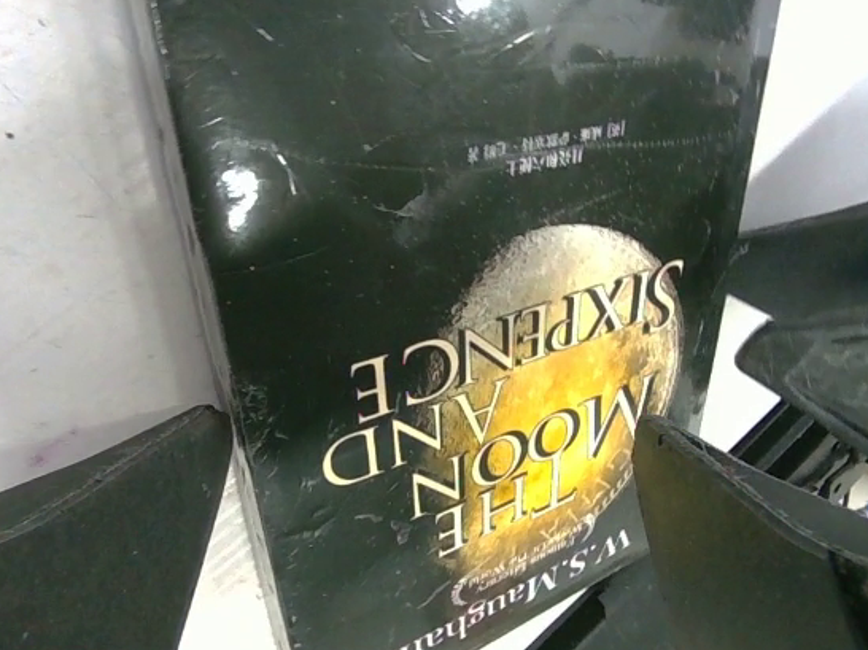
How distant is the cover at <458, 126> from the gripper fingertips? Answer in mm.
63 mm

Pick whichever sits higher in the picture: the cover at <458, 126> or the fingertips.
the cover at <458, 126>

